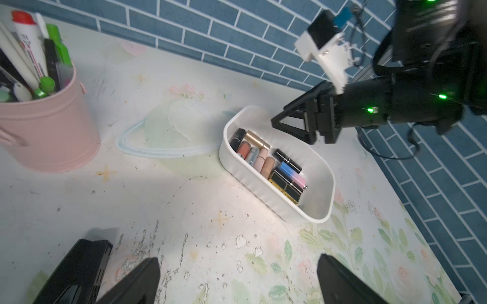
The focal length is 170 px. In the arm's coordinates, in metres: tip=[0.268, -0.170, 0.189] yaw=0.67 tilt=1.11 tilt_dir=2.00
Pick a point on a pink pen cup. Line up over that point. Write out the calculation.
Pink pen cup: at (49, 126)
Spot straight below the gripper: (180, 275)
Error right in the image ≈ -0.169 m
Error up in the image ≈ 0.120 m
Image right, in the arm's axes = (cos(yaw), sin(yaw)) = (cos(0.67), sin(0.67)) = (0.784, 0.621)
Image up, in the arm's axes = (-sin(yaw), cos(yaw)) = (-0.621, 0.784)
Move = error right · image right + error up · image up = -0.169 · (0.784, 0.621) + 0.120 · (-0.621, 0.784) = (-0.207, -0.011) m
Target = tip + move = (0.268, -0.170) + (-0.207, -0.011) = (0.061, -0.181) m
Distance to move = √((-0.207)² + (-0.011)²) = 0.207 m
Lined up already (within 0.02 m)? 0.207 ≥ 0.02, so no
